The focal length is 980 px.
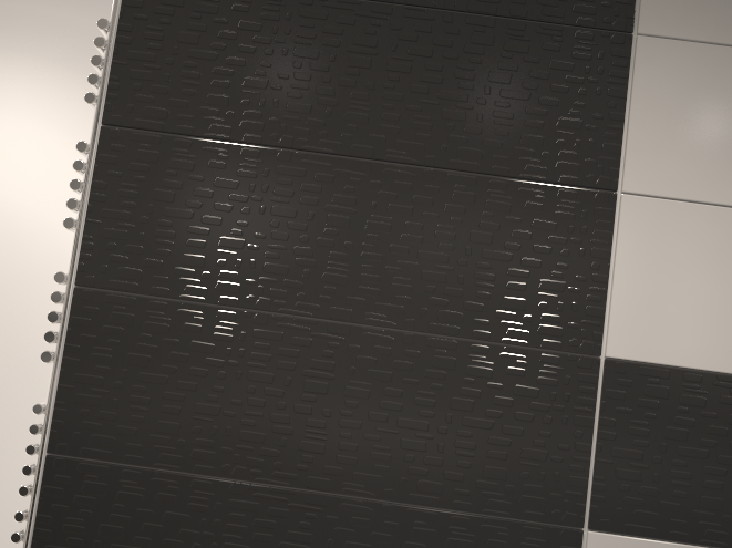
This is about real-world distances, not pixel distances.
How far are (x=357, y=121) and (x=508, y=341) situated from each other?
0.45m

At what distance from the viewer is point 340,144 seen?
65.7 inches

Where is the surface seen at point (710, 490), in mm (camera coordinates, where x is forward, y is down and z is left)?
(1642, 352, -560)

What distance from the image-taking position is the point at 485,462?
5.36ft

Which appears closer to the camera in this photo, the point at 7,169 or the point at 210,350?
the point at 210,350

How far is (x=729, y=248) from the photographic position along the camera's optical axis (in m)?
1.67

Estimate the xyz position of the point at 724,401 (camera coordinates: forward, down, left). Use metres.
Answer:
(1.65, 0.21, -0.59)

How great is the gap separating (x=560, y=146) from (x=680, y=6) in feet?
1.07

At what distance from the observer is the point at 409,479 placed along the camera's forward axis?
1629mm

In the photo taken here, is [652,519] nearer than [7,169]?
Yes

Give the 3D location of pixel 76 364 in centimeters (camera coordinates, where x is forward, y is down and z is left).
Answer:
(163, 15, 48)

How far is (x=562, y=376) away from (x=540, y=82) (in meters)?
0.50

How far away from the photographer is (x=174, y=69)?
167 cm

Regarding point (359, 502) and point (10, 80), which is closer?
point (359, 502)

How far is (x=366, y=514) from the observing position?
63.9 inches

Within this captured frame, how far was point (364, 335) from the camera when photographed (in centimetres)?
164

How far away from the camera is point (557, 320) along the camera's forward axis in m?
1.66

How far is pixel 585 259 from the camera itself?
1.67 metres

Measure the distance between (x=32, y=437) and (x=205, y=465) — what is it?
136cm

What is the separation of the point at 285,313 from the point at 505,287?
1.22 ft

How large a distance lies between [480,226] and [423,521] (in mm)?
496
